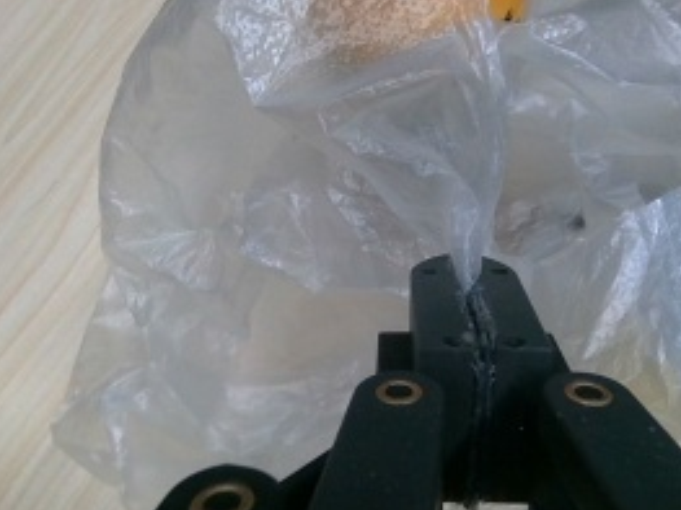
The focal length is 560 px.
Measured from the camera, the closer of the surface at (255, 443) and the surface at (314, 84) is the surface at (314, 84).
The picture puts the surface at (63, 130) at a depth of 295 mm.
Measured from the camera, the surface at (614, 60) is 144 mm away.
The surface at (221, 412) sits 222 mm from the camera.
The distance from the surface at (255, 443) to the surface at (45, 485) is 85 mm.
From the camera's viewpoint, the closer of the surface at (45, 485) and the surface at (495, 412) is the surface at (495, 412).
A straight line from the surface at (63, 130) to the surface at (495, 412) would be 281 mm long.
